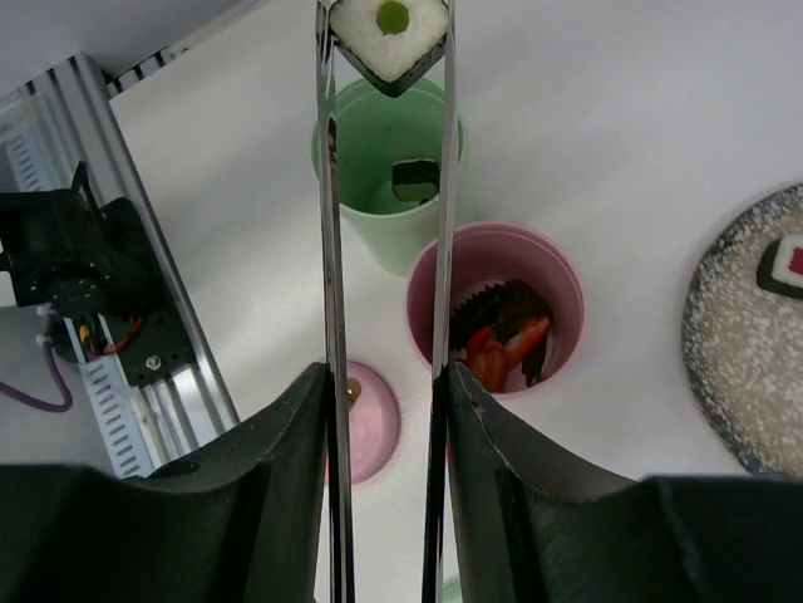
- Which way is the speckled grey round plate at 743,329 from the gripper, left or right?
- right
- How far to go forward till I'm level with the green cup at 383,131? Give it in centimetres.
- 26.8 centimeters
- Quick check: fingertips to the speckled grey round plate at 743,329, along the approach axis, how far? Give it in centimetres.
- 15.4 centimeters
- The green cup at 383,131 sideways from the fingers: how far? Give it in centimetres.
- 0.9 centimeters left
